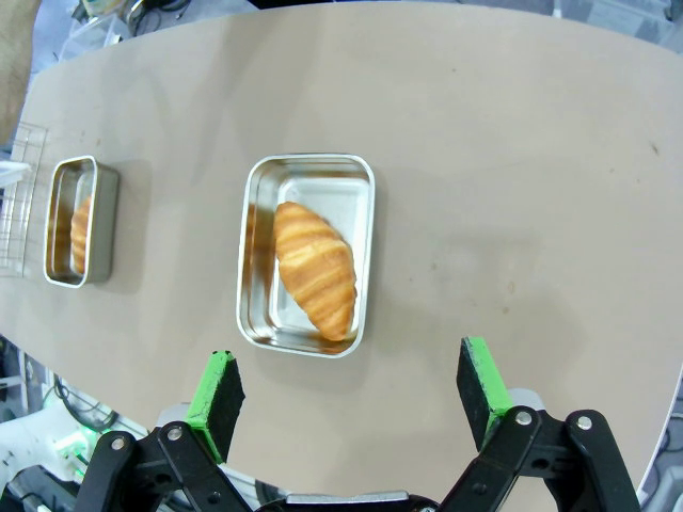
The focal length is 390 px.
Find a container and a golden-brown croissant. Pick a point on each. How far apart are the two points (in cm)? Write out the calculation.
Container: at (333, 186), depth: about 39.3 cm
Golden-brown croissant: at (79, 221), depth: about 45.2 cm
Gap across the image: about 35.9 cm
Depth gap = 45.2 - 39.3 = 5.9 cm
Distance = sqrt(gap across the image^2 + depth gap^2) = sqrt(35.9^2 + 5.9^2) = 36.4 cm
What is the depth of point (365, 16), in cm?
38.5
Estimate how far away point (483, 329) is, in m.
0.351
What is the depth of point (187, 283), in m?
0.446
